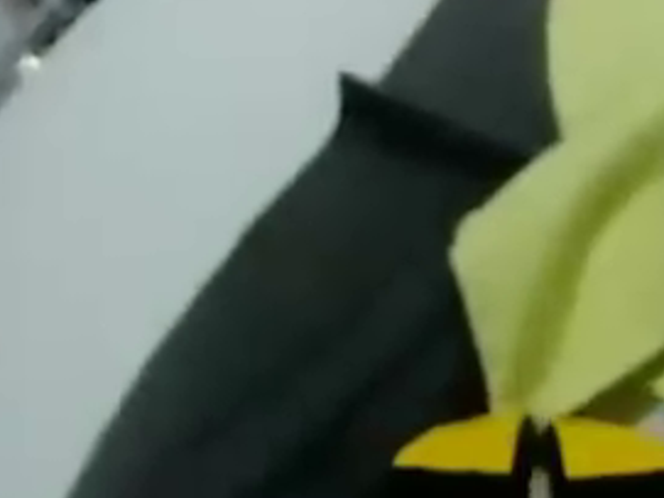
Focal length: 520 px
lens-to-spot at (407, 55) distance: 0.22 meters
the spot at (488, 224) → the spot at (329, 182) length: 0.08 meters
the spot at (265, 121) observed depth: 0.26 meters
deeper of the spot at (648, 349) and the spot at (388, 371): The spot at (388, 371)
